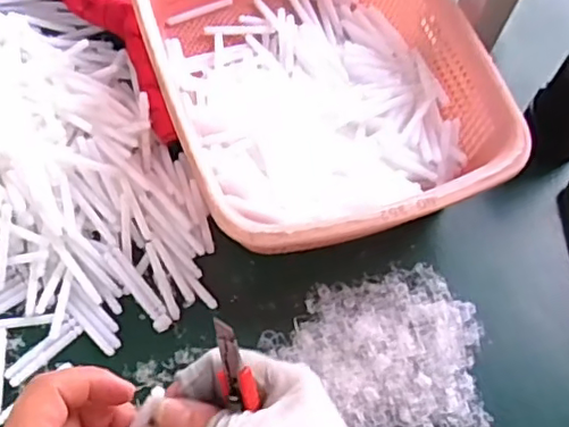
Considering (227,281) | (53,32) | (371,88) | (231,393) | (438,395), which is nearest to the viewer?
(231,393)

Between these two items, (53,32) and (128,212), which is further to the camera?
(53,32)

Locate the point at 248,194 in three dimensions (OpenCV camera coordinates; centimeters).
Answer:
(-2.5, -1.1, 43.3)

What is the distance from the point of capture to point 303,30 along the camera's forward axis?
549 mm

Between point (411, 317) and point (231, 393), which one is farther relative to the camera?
point (411, 317)

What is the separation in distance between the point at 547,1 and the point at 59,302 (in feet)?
1.59

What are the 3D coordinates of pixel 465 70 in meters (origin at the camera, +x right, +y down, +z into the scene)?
(0.124, -0.097, 0.489)

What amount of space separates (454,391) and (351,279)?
100mm

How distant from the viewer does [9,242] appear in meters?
0.43

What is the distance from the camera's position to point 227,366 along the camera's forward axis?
0.30 meters

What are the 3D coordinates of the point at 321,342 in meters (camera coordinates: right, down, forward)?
(0.024, 0.085, 0.418)

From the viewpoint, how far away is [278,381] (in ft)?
1.01

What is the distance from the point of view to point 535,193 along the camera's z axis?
51.8cm

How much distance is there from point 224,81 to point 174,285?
168 mm

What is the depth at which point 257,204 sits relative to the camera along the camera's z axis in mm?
431

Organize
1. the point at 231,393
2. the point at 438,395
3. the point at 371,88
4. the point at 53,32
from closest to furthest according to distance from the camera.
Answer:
the point at 231,393
the point at 438,395
the point at 371,88
the point at 53,32

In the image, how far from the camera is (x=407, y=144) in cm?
47.9

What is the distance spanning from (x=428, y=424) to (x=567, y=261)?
165mm

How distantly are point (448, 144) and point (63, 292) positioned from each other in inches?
11.36

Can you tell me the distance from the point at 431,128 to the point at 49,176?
275mm

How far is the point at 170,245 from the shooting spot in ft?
1.47

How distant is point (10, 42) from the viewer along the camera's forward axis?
52.1 cm

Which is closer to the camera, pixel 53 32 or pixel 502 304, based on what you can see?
pixel 502 304
